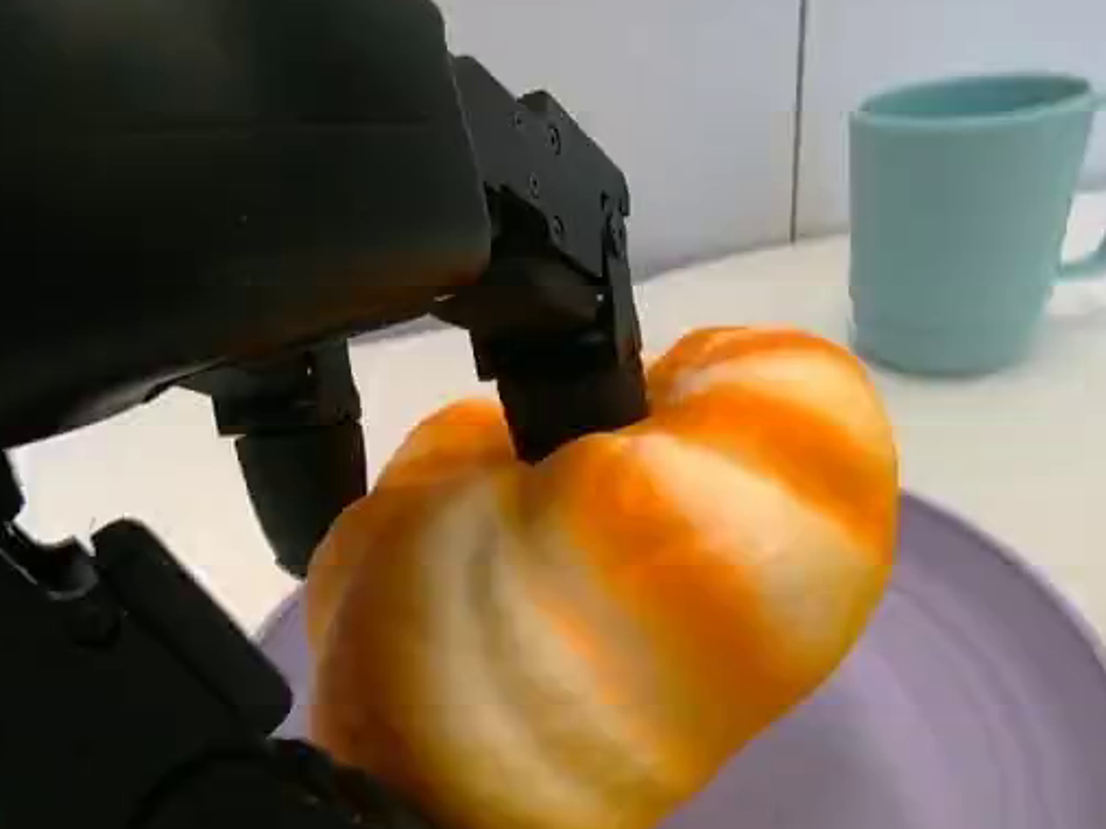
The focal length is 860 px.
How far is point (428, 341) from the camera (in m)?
0.461
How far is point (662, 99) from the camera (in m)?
0.452
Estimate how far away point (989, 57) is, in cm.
45.6
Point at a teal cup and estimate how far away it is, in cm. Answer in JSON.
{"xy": [967, 162], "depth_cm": 30.1}
